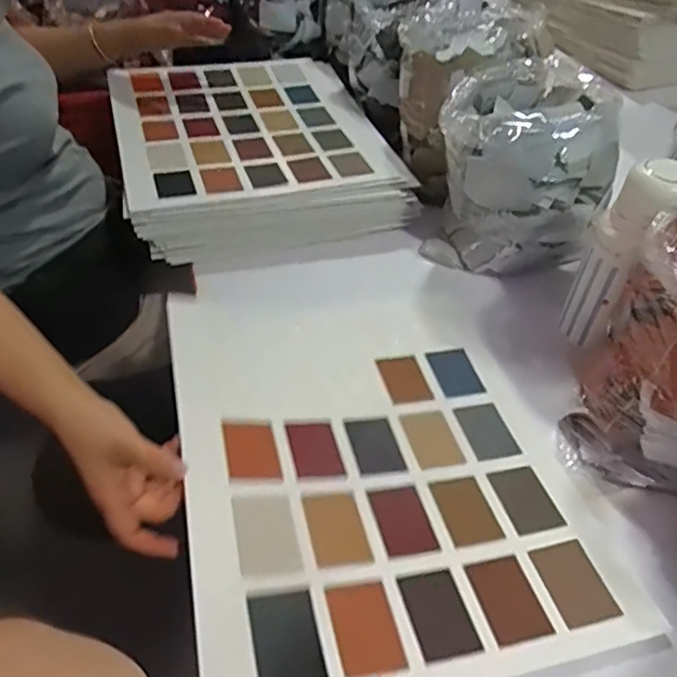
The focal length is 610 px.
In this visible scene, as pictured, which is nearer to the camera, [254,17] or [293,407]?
[293,407]

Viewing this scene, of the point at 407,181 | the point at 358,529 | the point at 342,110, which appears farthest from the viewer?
the point at 342,110

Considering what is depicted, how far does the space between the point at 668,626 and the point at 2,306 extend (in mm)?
836

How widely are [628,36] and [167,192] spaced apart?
979mm

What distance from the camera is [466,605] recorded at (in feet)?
1.552

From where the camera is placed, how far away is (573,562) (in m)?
0.511

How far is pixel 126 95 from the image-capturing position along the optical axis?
1.014 metres

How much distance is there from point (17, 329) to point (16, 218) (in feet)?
0.538

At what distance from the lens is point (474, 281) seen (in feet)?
2.623

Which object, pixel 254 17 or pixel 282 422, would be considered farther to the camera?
pixel 254 17

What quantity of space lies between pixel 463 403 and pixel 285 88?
27.63 inches

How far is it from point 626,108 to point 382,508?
107.1 centimetres

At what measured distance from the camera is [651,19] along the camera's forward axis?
1.177 m

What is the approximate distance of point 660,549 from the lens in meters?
0.530

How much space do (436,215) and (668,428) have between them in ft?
1.494

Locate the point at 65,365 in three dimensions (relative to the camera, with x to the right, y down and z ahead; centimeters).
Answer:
(-42.3, 4.2, 94.6)

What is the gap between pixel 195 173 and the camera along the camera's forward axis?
82.3 centimetres

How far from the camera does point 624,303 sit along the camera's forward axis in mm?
566

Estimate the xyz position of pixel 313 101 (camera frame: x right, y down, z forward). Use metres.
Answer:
(-0.042, -0.402, 1.035)

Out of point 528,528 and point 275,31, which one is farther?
point 275,31

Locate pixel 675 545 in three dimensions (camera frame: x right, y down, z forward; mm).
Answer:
(295, 181, 534)

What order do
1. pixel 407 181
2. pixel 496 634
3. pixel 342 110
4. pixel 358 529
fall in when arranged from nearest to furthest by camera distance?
pixel 496 634
pixel 358 529
pixel 407 181
pixel 342 110

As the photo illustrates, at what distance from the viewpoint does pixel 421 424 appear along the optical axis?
0.613 meters
